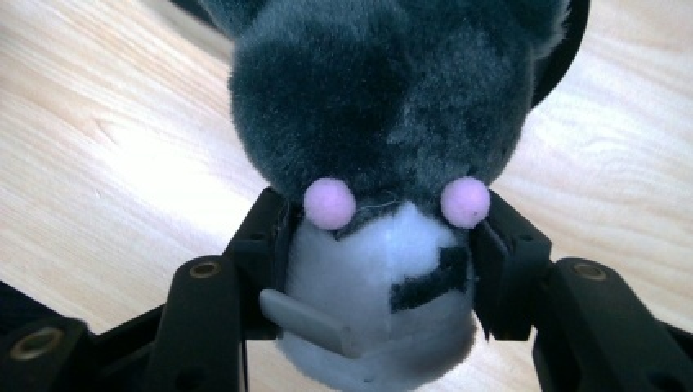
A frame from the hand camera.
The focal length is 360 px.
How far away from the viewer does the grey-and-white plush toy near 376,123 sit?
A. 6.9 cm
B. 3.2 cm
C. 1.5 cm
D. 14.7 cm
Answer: A
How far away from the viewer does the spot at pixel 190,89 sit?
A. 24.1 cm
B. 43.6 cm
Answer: A
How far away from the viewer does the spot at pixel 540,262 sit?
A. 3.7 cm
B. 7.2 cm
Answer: B
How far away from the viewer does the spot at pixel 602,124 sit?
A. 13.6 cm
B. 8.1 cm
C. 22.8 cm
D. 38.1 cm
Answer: C
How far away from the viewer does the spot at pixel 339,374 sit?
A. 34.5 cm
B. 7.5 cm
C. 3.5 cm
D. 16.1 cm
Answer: B
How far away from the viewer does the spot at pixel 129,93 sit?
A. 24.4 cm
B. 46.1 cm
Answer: A
